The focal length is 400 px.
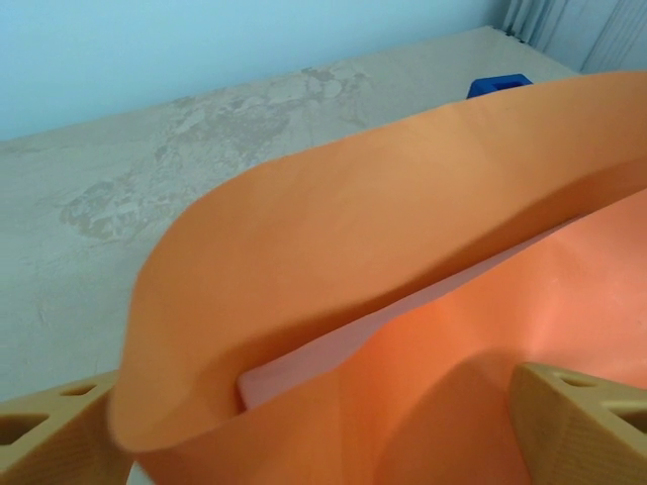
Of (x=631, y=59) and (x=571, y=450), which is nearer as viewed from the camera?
(x=571, y=450)

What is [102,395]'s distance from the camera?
0.258ft

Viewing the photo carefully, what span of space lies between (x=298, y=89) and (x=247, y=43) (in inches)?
4.13

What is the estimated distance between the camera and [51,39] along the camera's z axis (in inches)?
16.31

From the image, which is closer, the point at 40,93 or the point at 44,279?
the point at 44,279

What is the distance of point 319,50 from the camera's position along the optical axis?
0.58 m

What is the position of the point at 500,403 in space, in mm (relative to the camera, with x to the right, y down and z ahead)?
(45, 40, 96)

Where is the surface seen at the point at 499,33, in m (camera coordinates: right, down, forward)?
(0.290, -0.331, 0.626)

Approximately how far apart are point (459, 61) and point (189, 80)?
376mm

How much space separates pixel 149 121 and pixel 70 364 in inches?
11.10

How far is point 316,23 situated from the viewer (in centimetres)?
55.0

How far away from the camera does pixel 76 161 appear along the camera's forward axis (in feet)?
1.28

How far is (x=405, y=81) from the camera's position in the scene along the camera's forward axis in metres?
0.51

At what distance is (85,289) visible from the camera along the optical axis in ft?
0.97

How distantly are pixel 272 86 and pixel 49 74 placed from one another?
250 mm

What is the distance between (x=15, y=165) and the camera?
0.38m

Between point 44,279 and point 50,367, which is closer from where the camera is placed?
point 50,367
